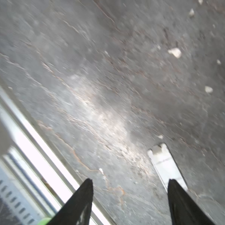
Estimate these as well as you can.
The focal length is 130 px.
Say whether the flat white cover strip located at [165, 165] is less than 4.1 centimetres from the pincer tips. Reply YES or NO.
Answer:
NO
